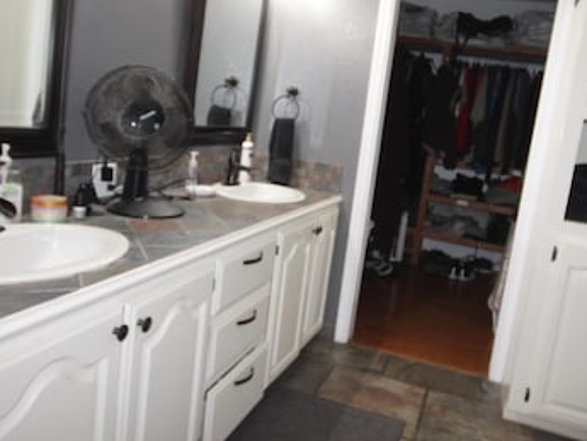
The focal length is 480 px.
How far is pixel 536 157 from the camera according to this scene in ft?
7.03

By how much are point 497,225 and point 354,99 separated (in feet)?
6.90

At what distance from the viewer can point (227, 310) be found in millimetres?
1554

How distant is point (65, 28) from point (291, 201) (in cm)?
107

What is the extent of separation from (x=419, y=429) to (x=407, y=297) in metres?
1.44

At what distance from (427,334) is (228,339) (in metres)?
1.62

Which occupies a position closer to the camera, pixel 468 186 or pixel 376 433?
pixel 376 433

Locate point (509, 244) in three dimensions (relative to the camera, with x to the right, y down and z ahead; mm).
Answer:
(1342, 143, 2875)

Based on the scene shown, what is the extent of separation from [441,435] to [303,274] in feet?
2.81

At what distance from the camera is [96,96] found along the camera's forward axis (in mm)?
1452

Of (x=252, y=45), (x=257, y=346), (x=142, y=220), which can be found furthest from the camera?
(x=252, y=45)

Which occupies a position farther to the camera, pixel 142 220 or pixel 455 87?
pixel 455 87

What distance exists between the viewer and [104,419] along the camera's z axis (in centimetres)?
113

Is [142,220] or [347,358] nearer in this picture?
[142,220]

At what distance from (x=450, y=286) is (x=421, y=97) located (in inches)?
57.4

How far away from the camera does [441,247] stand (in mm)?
4117

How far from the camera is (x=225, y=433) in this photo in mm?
1721

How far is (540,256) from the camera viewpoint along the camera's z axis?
1939 millimetres

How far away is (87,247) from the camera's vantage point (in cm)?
131

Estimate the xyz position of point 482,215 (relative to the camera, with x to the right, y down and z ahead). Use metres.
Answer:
(1.63, -0.05, 4.00)

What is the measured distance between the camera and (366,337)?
2733 mm

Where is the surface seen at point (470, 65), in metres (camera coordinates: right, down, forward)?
(1.35, -1.18, 3.46)

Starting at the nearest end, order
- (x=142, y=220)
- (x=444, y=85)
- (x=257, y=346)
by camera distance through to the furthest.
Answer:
(x=142, y=220), (x=257, y=346), (x=444, y=85)
